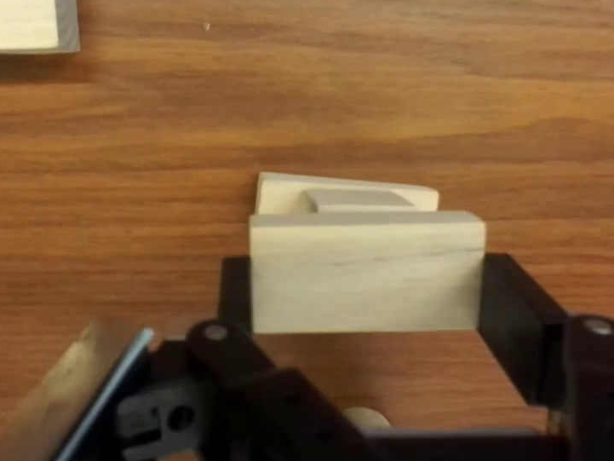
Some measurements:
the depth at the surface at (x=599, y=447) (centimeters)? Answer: 9 cm
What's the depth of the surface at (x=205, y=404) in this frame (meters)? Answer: 0.12 m
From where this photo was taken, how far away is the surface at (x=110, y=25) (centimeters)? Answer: 20 cm
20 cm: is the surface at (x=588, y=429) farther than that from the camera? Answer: no
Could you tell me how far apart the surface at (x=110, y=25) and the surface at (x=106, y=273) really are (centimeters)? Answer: 9 cm
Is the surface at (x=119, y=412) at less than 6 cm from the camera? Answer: no
